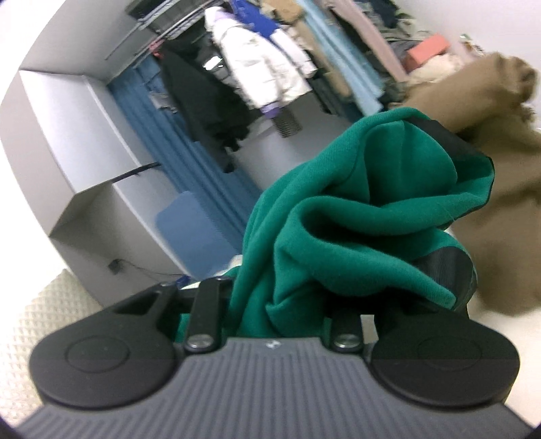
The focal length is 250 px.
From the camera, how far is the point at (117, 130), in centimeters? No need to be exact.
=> Along the camera's viewing axis, the point at (117, 130) is 175 cm out.
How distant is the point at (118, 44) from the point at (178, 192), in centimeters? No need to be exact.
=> The 3D distance between the point at (178, 192) and the point at (118, 44) comes to 155 cm.
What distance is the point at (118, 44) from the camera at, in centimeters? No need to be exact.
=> Measured from the camera, the point at (118, 44) is 151 cm away.
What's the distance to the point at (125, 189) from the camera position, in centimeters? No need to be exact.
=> Looking through the camera, the point at (125, 189) is about 152 cm away.
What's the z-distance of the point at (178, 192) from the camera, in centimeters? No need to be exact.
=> The depth of the point at (178, 192) is 225 cm.
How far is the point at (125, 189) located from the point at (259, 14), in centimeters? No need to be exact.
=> Taking depth into account, the point at (125, 189) and the point at (259, 14) are 141 cm apart.
